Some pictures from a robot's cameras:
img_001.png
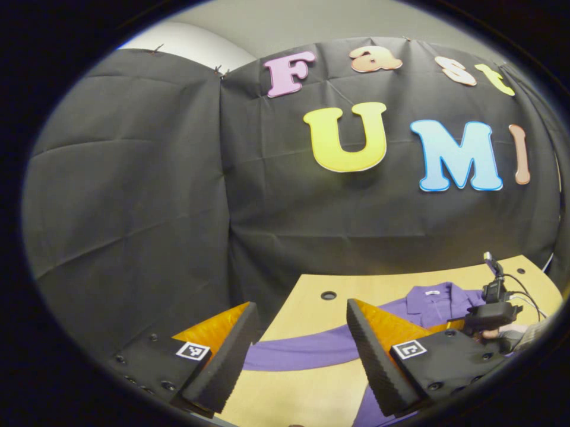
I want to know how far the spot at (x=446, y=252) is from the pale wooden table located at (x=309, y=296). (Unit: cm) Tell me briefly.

59.3 centimetres or so.

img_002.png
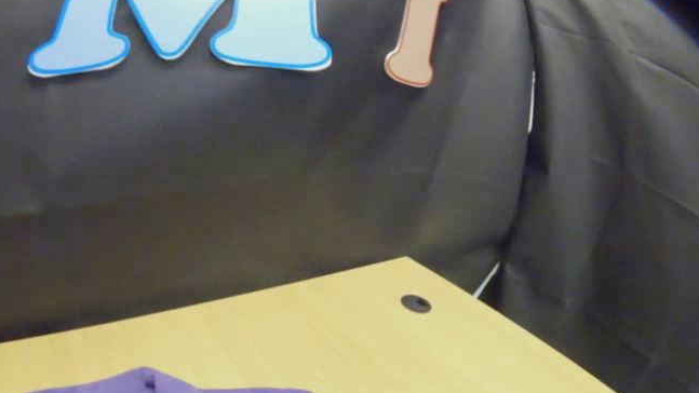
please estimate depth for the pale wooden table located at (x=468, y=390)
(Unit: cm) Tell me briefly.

I'd estimate 36.2 centimetres.

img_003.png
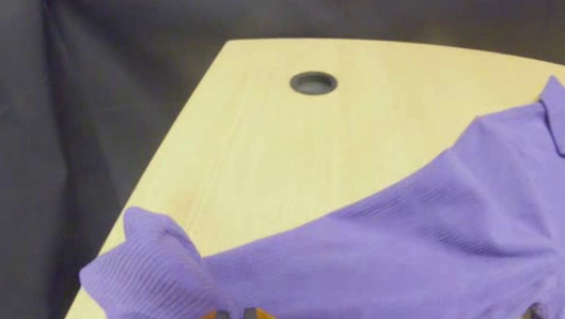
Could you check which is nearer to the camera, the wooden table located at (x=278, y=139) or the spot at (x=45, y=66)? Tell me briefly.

The wooden table located at (x=278, y=139).

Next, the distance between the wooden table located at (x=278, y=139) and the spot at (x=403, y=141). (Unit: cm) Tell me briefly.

It comes to 12.3 centimetres.

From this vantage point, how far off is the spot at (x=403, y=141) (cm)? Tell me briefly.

Somewhere near 31.8 centimetres.

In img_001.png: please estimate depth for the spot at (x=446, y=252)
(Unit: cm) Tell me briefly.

54.1 centimetres, roughly.

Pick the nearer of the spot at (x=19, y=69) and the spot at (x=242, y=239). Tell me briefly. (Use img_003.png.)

The spot at (x=242, y=239), it seems.

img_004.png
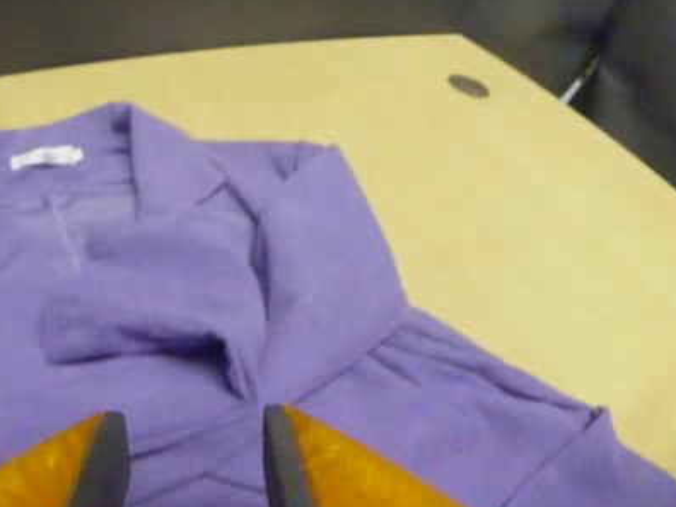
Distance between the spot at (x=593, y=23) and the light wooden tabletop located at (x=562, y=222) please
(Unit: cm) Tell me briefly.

They're about 58.7 centimetres apart.

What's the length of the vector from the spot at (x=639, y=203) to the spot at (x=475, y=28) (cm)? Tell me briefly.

Around 43.6 centimetres.

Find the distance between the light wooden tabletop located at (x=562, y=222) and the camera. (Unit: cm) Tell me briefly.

That's 48.2 centimetres.

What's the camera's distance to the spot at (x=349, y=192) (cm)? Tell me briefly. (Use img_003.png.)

It's about 27.5 centimetres away.

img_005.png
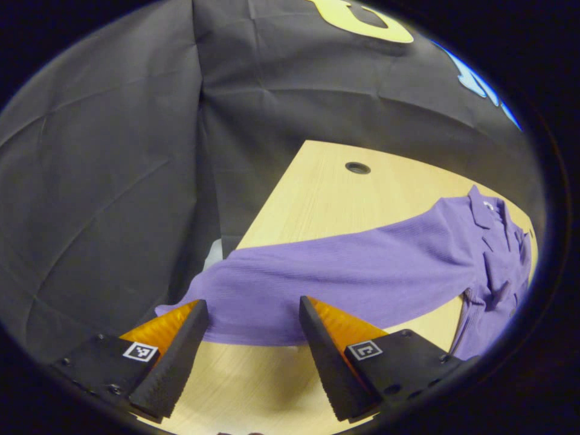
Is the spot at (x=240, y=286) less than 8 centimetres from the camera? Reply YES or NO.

NO

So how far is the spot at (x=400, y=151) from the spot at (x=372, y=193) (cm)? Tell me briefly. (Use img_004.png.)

Just about 8.9 centimetres.

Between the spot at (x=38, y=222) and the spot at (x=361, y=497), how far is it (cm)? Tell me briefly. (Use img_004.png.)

Just about 29.1 centimetres.

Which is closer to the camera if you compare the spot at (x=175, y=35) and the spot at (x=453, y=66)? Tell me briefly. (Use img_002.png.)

The spot at (x=175, y=35), by the look of it.

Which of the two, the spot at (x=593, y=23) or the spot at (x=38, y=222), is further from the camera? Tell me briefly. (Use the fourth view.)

The spot at (x=593, y=23) is deeper.

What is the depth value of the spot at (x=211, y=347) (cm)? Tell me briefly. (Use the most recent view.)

Approximately 12.8 centimetres.

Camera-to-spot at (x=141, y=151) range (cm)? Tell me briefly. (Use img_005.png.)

Looks like 43.6 centimetres.

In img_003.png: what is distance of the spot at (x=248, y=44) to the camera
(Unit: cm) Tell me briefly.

That's 53.0 centimetres.

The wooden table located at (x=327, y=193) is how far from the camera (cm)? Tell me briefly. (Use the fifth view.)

It's roughly 32.7 centimetres from the lens.

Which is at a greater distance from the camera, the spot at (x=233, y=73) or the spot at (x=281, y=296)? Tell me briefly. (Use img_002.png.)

The spot at (x=281, y=296), by depth.

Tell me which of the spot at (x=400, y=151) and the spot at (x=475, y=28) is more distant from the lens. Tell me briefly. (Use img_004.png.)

It's the spot at (x=475, y=28).

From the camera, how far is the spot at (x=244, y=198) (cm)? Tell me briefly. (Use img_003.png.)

Looks like 27.7 centimetres.

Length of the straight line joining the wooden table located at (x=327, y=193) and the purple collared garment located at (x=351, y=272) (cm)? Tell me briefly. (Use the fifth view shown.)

roughly 17.7 centimetres

